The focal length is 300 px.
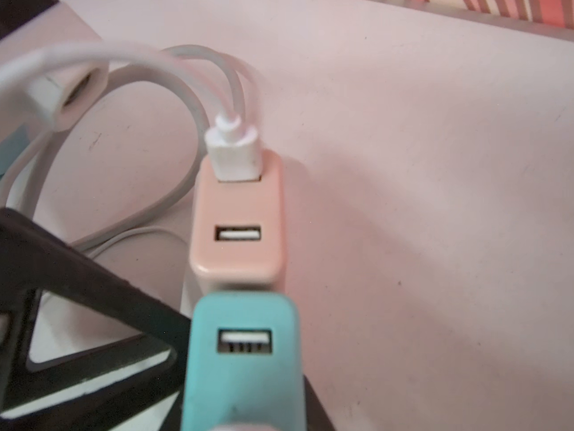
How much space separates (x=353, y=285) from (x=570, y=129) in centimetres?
12.8

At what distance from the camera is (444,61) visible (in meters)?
0.198

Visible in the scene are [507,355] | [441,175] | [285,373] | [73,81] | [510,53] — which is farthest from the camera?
[510,53]

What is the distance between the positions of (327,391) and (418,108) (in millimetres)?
150

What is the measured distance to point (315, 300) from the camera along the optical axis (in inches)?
5.47

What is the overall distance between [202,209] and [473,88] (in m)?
0.174

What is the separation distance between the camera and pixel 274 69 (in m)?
0.221

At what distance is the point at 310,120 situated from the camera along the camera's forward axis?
19.1cm

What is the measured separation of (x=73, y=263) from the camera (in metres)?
0.080

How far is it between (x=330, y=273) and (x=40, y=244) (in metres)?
0.113

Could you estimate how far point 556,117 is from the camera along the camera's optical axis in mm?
168

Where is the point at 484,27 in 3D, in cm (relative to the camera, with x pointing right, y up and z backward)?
(12.3, 11.0, -20.7)

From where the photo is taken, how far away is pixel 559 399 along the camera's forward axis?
0.114m

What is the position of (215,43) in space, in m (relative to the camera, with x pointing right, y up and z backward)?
(-0.063, 0.136, -0.251)

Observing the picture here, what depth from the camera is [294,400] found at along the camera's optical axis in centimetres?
6.9

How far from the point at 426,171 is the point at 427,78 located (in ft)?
0.213

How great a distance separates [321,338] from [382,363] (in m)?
0.025

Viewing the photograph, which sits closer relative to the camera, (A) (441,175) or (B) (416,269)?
(B) (416,269)

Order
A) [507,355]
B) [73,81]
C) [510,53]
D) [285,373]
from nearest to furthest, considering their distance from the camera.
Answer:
1. [285,373]
2. [73,81]
3. [507,355]
4. [510,53]

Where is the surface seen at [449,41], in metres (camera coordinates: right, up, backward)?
(0.101, 0.103, -0.206)

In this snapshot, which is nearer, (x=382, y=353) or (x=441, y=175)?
(x=382, y=353)

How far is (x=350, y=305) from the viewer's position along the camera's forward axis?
0.136 metres

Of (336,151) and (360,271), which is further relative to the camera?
(336,151)
